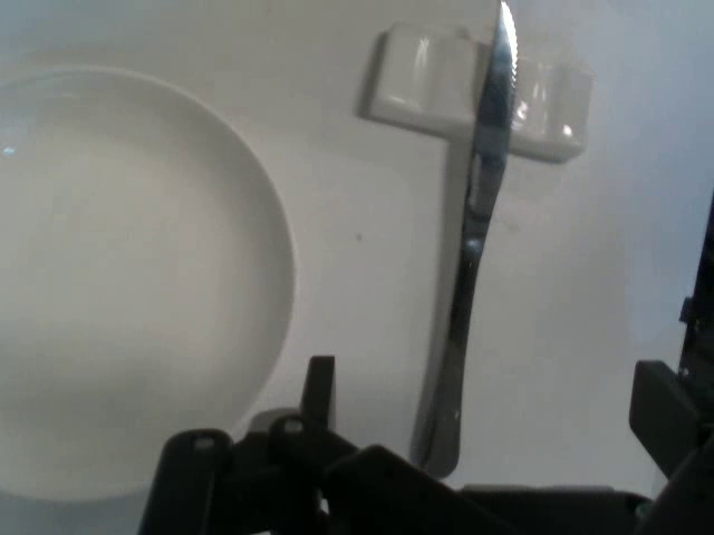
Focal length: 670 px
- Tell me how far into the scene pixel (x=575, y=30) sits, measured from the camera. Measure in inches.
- about 12.8 inches
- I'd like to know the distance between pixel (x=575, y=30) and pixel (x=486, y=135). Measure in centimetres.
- about 7.3 centimetres
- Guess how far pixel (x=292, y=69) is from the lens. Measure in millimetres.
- about 312 millimetres
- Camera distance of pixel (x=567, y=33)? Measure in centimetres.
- about 32.5 centimetres
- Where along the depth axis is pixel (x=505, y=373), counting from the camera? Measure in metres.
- about 0.317 metres
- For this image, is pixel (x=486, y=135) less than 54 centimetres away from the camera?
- yes
